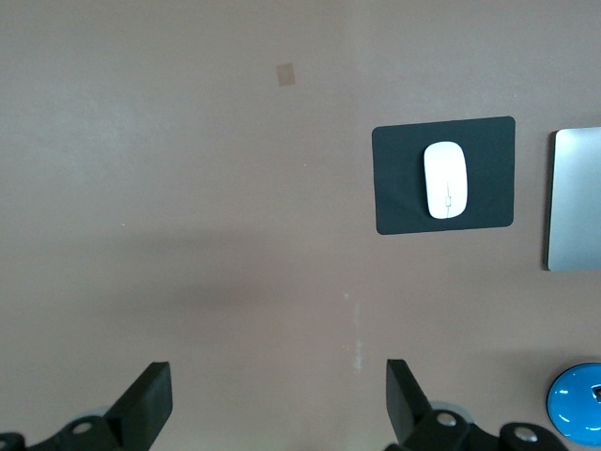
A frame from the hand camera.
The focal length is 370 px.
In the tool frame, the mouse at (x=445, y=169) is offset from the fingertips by 21.4 cm right, 11.6 cm up and 36.8 cm forward.
